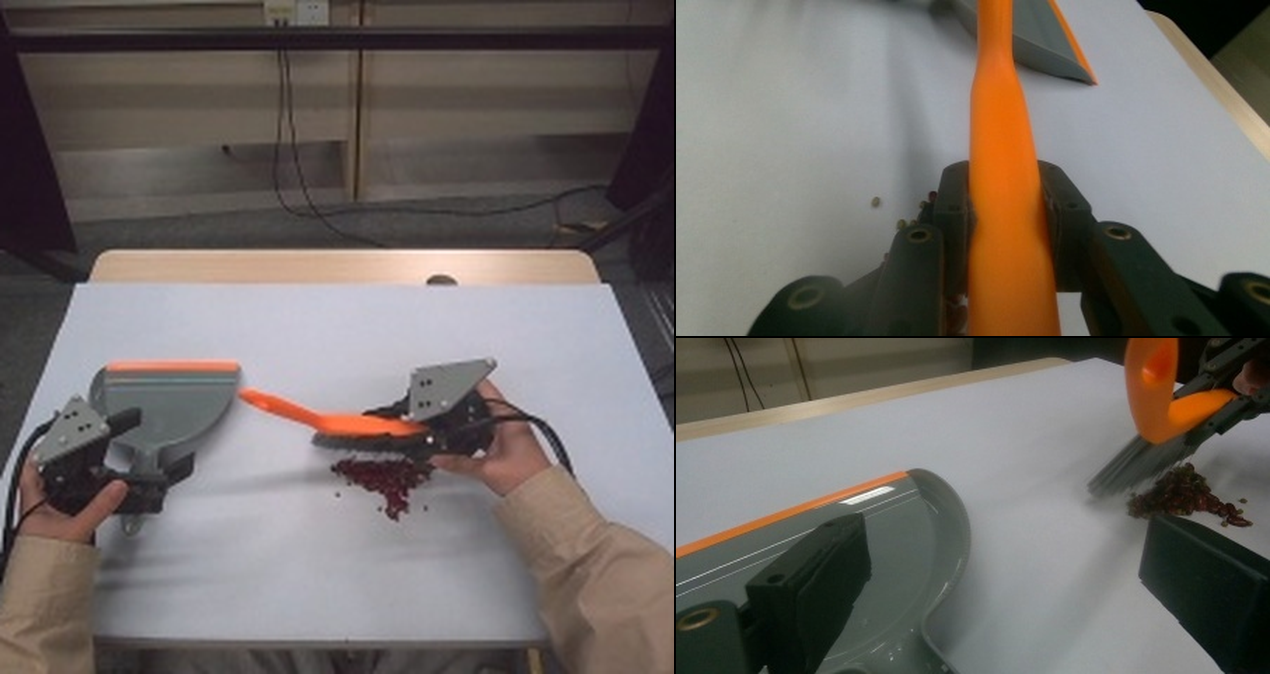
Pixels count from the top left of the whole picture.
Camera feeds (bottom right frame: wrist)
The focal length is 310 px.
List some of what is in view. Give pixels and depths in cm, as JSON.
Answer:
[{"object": "brush", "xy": [1155, 401], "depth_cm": 17.7}, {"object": "dustpan", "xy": [886, 542], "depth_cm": 20.7}]

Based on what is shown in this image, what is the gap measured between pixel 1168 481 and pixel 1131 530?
7.8 centimetres

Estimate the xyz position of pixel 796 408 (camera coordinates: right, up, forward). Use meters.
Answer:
(-0.232, 0.128, 0.397)

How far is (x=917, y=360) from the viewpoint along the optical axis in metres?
1.48

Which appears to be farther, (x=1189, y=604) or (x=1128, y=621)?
(x=1128, y=621)

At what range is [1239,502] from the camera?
27.1 cm

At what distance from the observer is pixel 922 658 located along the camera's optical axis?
5.96 inches

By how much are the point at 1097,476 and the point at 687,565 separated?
285 mm

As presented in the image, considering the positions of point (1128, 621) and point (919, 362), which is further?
point (919, 362)

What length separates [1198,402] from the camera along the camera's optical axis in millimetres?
212

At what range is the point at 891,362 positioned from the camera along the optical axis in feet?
4.63

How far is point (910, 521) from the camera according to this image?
22.4 centimetres

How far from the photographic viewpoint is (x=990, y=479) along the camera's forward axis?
27.3 centimetres

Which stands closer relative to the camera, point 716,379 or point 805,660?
point 805,660

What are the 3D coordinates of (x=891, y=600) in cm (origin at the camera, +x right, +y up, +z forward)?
(-4.7, -5.4, 17.5)

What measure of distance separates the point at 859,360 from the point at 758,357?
1.257 ft

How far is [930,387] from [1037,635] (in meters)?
0.43

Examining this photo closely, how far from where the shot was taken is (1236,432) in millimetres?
387
